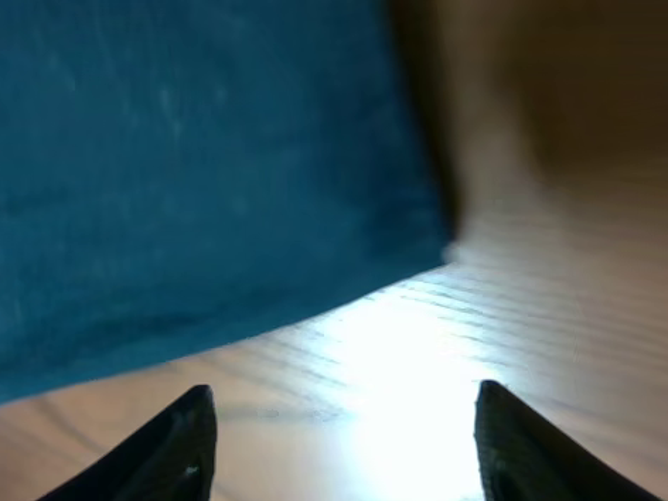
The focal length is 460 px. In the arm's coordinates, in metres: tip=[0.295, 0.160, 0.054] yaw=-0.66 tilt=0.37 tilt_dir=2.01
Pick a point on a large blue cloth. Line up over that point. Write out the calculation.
Large blue cloth: pixel (166, 188)
Spot straight below the gripper: (408, 307)
Offset right in the picture ≈ -0.087 m
Offset up in the picture ≈ 0.037 m
Picture right, in the arm's axes = (cos(yaw), sin(yaw)) = (cos(-0.66), sin(-0.66)) = (0.790, -0.613)
Picture up, in the arm's axes = (-sin(yaw), cos(yaw)) = (0.613, 0.790)
Move = offset right × picture right + offset up × picture up = -0.087 × (0.790, -0.613) + 0.037 × (0.613, 0.790) = (-0.046, 0.083) m
New position = tip + move = (0.295, 0.160) + (-0.046, 0.083) = (0.249, 0.243) m
Distance to move = √((-0.046)² + 0.083²) = 0.095 m
Lined up before moving (within 0.02 m)? 0.095 ≥ 0.02, so no
